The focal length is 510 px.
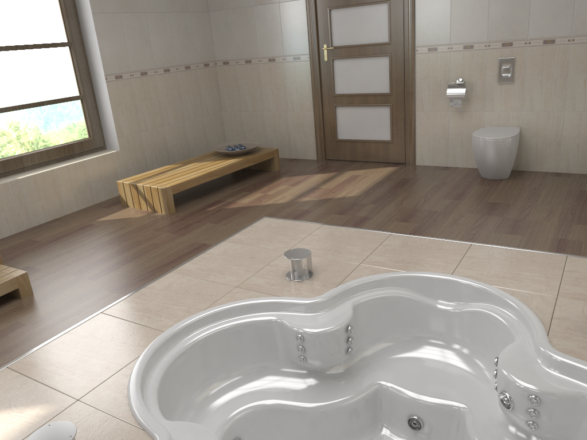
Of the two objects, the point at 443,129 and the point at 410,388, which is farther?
the point at 443,129

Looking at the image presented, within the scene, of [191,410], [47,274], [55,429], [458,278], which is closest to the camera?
[55,429]

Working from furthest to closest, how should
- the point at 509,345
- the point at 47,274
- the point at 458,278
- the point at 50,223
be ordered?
the point at 50,223 → the point at 47,274 → the point at 458,278 → the point at 509,345

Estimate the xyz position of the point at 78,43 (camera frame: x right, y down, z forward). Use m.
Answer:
(-1.85, -1.52, 4.38)

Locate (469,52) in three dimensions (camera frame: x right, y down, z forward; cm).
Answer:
(148, -140, 425)

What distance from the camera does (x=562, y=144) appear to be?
13.5 ft

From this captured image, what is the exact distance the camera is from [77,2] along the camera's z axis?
433cm

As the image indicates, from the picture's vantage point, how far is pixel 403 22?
176 inches

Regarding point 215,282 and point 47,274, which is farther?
point 47,274

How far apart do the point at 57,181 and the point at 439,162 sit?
334 cm

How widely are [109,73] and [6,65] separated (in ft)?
2.73

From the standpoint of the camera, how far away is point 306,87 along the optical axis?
5158 millimetres

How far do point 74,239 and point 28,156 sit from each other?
97 cm

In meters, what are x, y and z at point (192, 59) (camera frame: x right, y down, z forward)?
(-1.06, -1.68, 5.34)

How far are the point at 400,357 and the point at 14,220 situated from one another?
10.0 feet

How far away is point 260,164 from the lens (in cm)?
515

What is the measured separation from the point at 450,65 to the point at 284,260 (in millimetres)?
2502

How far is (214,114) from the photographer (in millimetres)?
5732

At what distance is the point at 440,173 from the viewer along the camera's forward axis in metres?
4.47

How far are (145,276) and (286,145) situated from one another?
9.52 ft

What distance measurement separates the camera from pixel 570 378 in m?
1.89

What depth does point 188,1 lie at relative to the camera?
17.1 ft
